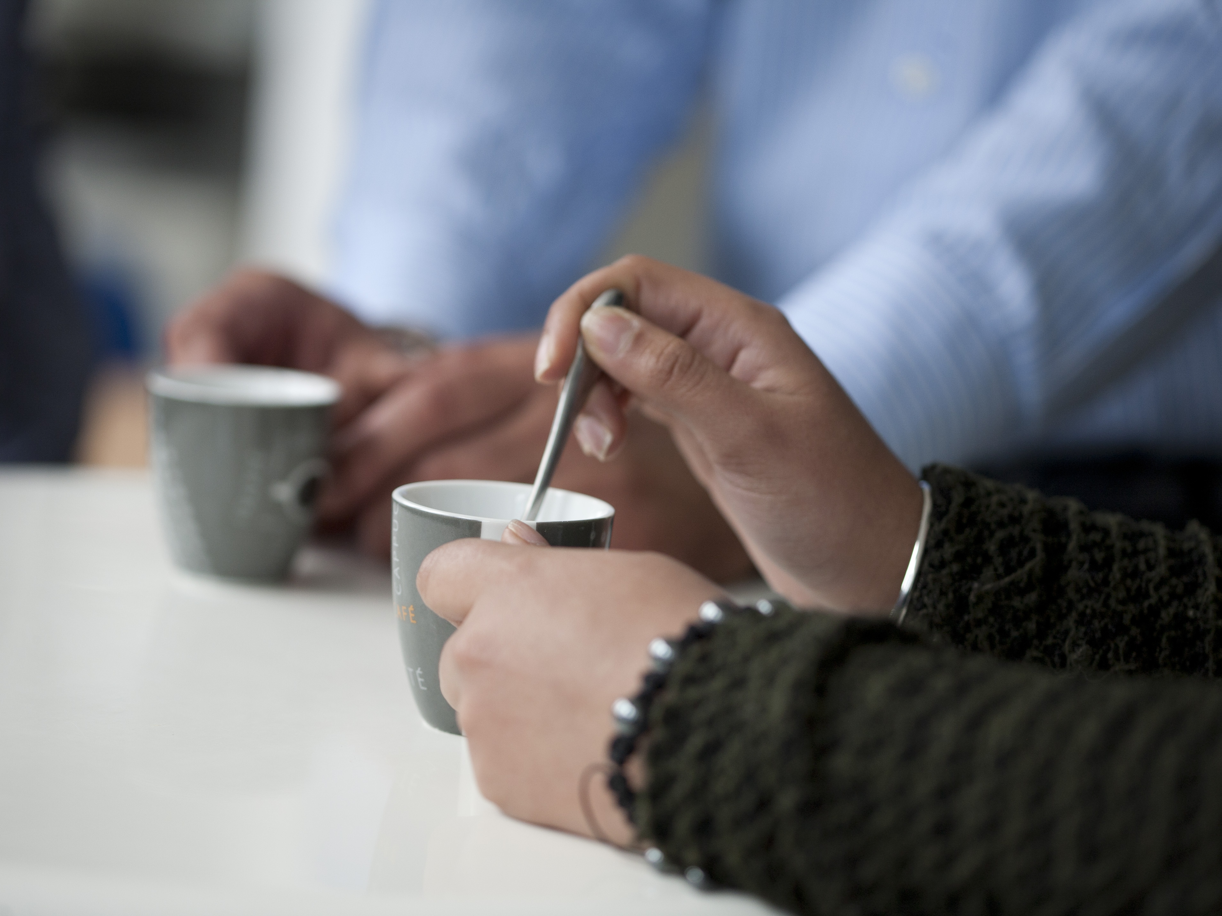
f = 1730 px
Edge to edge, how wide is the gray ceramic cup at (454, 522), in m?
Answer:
0.063
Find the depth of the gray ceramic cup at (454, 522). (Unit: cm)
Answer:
48.1
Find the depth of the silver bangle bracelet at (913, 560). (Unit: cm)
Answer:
53.5
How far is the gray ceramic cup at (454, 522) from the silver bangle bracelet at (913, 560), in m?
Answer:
0.148
